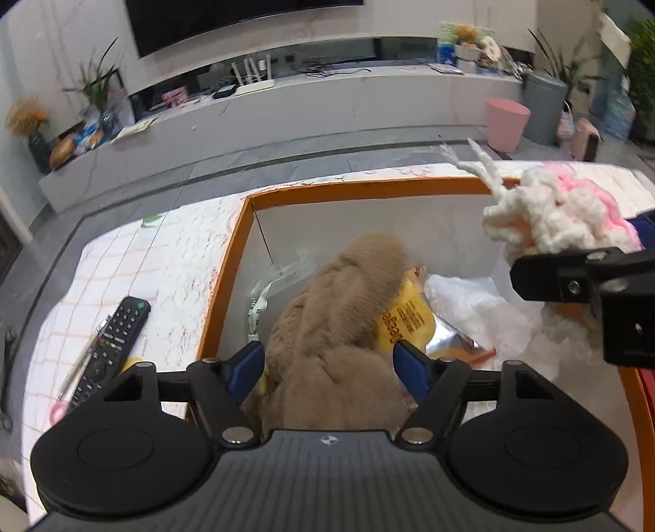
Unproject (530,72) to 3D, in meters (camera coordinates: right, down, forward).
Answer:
(1.093, -1.098, 1.119)

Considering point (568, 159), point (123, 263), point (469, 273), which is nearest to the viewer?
point (469, 273)

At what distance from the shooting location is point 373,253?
13.2 centimetres

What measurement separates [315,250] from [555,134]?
1808 mm

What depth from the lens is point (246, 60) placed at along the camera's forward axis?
4.198 feet

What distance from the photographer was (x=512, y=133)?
1.128 m

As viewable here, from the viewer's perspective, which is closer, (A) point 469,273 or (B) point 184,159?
(A) point 469,273

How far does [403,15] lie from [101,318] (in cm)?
181.8

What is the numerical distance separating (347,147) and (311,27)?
0.729 m

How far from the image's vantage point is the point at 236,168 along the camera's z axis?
133.7 cm

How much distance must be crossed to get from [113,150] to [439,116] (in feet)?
5.931

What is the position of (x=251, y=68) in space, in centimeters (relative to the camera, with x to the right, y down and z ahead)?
(-40.8, -108.0, 131.0)

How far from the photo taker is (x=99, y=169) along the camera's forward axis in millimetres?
1364

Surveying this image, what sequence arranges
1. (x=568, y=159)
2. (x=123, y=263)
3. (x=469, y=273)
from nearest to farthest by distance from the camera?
(x=469, y=273), (x=123, y=263), (x=568, y=159)

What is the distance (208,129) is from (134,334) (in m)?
1.402

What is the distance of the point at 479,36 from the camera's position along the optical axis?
120.3 centimetres

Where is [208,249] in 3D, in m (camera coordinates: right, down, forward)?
(-0.145, -0.031, 0.350)

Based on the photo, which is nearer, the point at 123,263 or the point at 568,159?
the point at 123,263

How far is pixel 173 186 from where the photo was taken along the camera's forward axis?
1.332 meters

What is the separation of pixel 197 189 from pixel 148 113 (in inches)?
30.43

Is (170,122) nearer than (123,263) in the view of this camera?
No

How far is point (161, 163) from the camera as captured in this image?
4.700 feet

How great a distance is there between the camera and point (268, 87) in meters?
1.264
